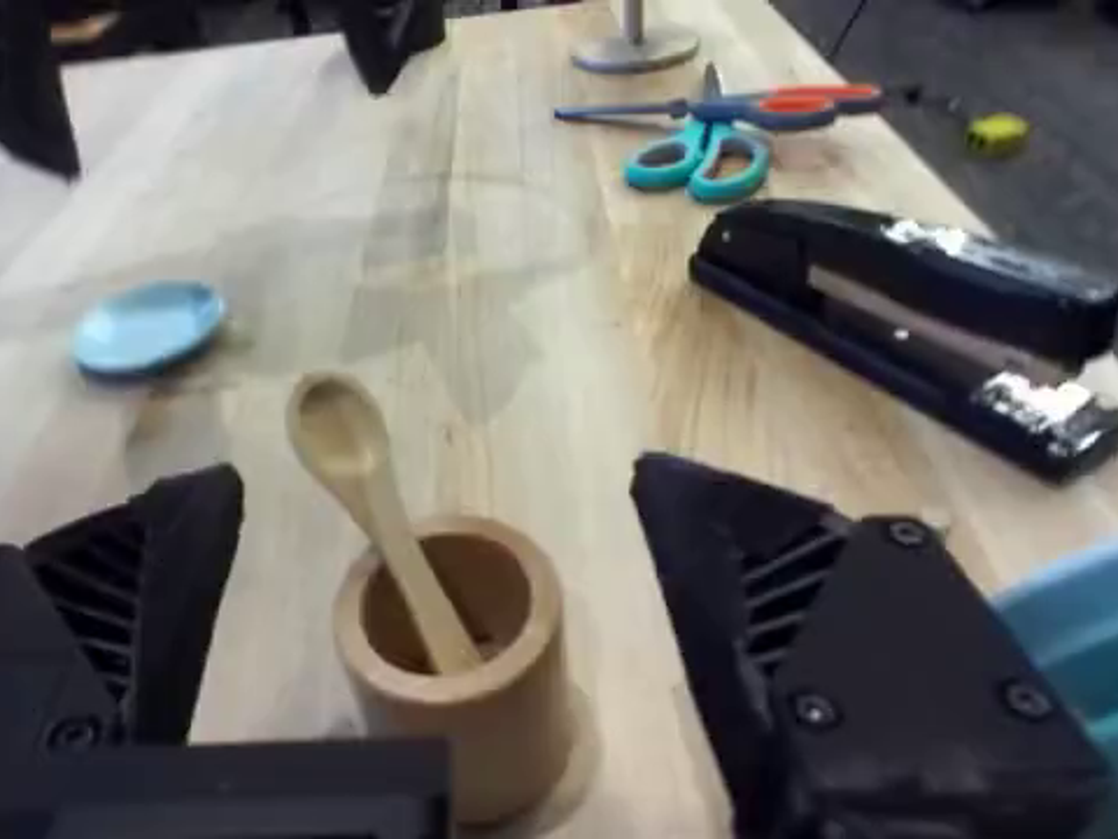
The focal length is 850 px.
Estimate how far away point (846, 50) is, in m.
3.053
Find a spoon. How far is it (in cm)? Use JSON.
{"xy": [376, 518], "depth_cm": 22.0}
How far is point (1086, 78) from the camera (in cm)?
260.5
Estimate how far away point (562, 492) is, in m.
0.317
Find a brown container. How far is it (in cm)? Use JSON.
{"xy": [485, 728], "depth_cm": 20.0}
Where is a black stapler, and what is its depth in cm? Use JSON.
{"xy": [921, 297], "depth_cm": 31.1}
